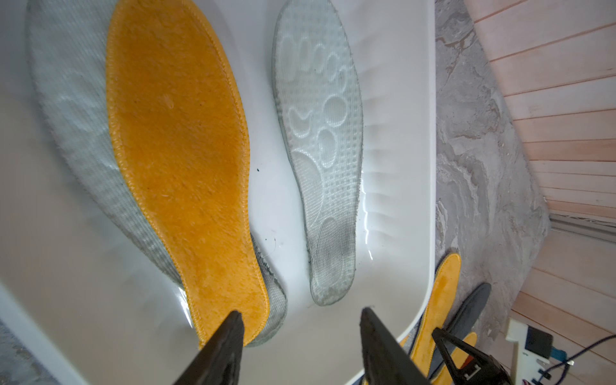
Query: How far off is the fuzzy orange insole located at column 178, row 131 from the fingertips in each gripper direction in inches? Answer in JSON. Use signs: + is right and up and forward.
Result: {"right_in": -2.9, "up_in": 2.5, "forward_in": 2.8}
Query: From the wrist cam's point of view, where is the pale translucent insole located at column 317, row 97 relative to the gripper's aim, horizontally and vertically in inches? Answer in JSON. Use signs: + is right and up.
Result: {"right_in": 0.5, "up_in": 3.0}
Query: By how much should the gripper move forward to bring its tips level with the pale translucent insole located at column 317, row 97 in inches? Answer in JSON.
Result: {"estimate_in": 5.5}
